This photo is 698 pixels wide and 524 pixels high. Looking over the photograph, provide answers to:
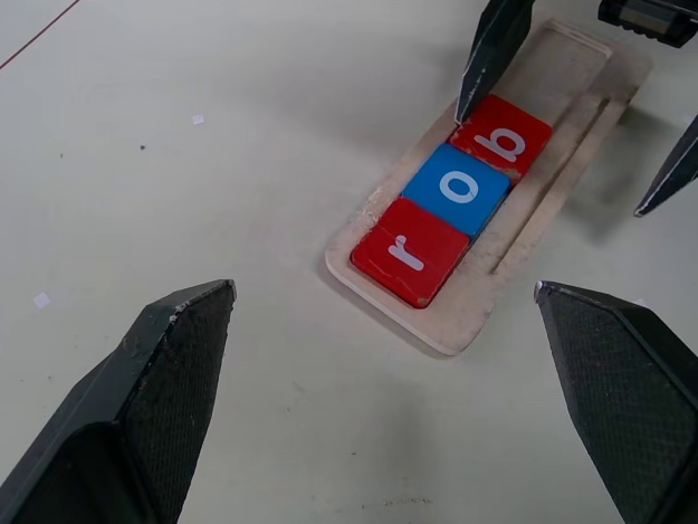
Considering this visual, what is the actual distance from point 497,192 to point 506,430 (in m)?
0.083

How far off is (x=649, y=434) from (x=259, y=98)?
18.0 cm

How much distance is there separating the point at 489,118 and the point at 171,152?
0.427 feet

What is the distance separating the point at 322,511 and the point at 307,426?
2.4cm

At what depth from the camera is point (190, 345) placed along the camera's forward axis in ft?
0.252

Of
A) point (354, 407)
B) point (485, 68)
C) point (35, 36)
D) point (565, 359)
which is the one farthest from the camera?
point (35, 36)

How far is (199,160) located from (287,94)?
0.049 metres

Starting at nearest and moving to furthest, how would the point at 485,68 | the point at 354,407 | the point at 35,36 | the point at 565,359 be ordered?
the point at 565,359 < the point at 354,407 < the point at 485,68 < the point at 35,36

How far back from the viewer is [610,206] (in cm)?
17.1

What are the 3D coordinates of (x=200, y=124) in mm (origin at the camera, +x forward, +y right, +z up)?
(186, -63, 58)

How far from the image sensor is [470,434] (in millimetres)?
138

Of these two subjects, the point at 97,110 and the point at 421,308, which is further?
the point at 97,110

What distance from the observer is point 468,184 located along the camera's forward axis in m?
0.165

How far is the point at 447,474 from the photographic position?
0.133 metres

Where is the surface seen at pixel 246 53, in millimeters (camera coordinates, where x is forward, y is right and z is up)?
(202, -47, 97)

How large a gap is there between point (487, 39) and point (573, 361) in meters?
0.133

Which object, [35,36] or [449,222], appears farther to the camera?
[35,36]

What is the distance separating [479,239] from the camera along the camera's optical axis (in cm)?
16.1

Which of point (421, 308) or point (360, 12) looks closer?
point (421, 308)

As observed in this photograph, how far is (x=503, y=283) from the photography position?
0.512 ft

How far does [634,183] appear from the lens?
0.175 meters

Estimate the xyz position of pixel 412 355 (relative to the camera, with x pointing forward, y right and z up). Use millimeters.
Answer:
(148, 21, -32)

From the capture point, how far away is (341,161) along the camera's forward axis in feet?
0.587
